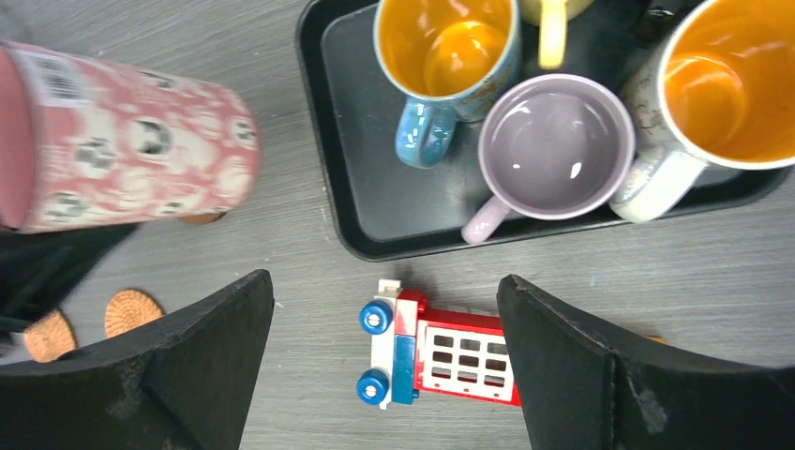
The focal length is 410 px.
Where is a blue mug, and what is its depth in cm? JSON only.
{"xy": [448, 42], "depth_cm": 34.0}
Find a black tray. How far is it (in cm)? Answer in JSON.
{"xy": [404, 206], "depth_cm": 37.6}
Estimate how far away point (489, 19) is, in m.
0.33
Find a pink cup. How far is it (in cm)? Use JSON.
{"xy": [130, 142], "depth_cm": 19.3}
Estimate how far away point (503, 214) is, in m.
0.28
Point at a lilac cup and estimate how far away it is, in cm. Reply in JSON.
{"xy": [556, 145], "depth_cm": 32.8}
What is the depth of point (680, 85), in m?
0.28
